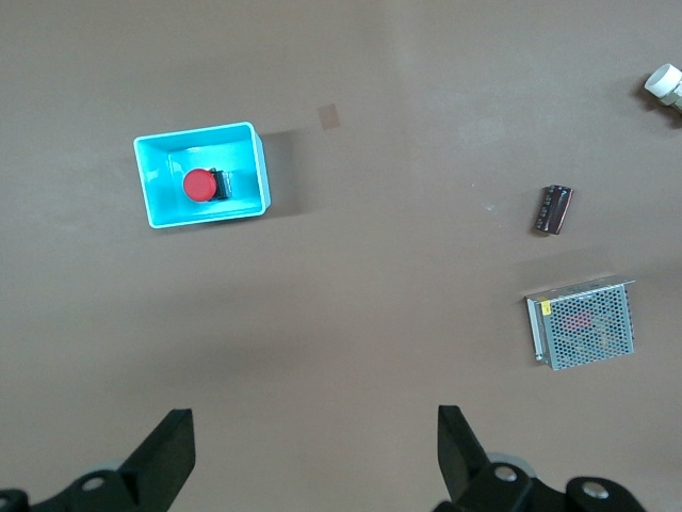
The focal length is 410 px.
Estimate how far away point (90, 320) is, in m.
0.587
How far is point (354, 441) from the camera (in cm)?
60.8
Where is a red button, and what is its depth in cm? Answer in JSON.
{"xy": [199, 186], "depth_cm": 48.1}
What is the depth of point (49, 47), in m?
0.532
